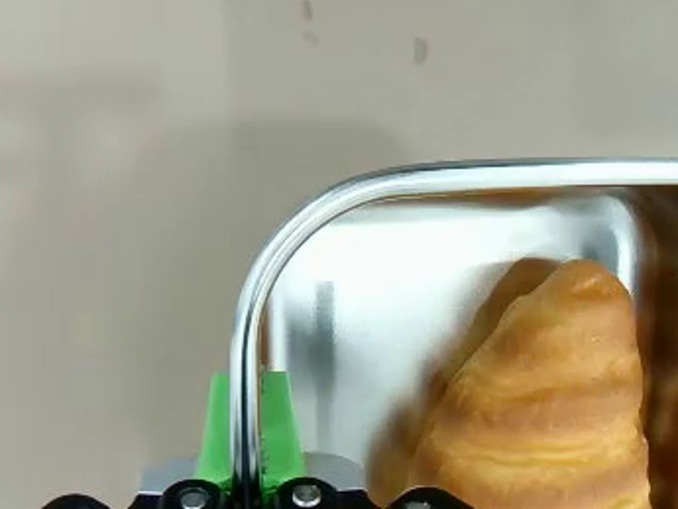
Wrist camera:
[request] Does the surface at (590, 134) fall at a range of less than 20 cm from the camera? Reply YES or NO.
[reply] NO
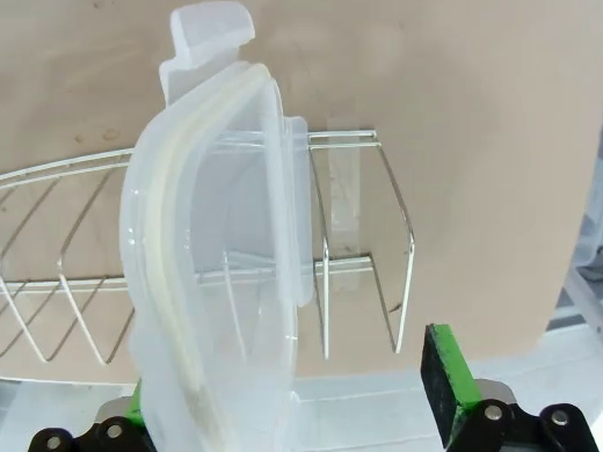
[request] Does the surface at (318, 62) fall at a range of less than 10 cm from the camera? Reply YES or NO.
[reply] NO
